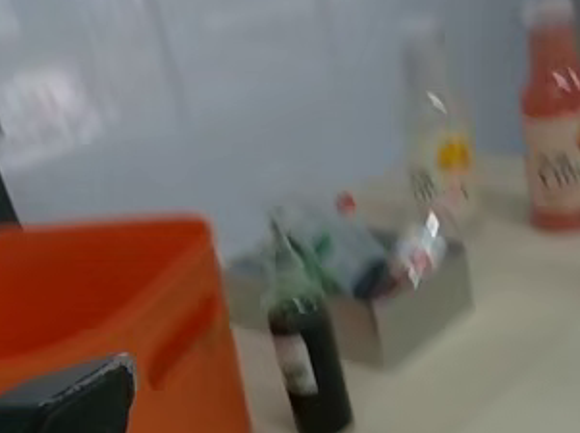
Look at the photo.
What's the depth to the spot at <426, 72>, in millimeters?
about 655 mm
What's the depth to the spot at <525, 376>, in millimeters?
about 477 mm
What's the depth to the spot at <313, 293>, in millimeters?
about 445 mm
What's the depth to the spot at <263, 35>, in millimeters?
about 919 mm
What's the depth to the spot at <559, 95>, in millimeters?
about 634 mm
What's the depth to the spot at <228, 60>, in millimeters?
about 903 mm
